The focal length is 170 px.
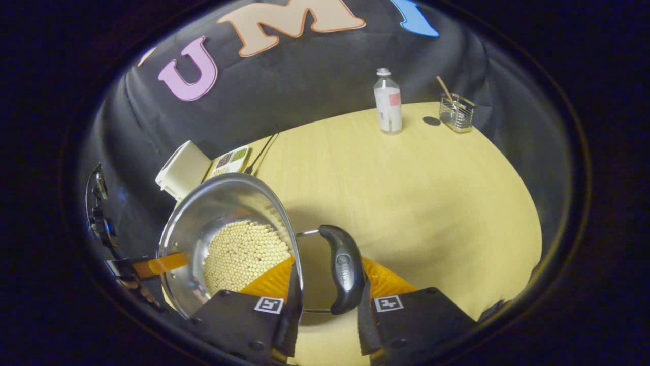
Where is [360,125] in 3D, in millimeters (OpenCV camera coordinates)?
(104, -209, 450)

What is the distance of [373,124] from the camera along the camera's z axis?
1.428 ft

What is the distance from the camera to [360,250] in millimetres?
237

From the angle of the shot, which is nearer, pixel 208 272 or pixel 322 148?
pixel 208 272

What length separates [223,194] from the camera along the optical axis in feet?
0.665

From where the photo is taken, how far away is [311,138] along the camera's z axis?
0.479 meters

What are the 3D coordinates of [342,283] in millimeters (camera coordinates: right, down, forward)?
(10, 68, 84)

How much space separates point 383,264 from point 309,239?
135 millimetres

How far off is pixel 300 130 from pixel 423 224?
0.483 m

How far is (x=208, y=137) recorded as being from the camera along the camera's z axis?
20.15 inches

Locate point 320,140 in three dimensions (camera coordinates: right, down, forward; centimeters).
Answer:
(-1.6, -15.4, 45.8)

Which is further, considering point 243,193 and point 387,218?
point 387,218

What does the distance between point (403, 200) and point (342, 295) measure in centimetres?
23.4

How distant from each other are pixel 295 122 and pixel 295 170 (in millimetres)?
252

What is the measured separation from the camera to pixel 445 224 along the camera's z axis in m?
0.213

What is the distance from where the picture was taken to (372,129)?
42.3cm

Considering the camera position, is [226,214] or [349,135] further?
[349,135]

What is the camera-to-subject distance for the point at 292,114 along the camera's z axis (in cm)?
50.3

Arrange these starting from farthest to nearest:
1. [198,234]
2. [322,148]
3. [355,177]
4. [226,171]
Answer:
[226,171], [322,148], [355,177], [198,234]

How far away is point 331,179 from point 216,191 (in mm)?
232

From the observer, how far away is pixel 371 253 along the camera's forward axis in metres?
0.227

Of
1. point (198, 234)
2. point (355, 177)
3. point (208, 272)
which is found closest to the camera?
point (208, 272)

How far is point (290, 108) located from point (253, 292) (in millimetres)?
556
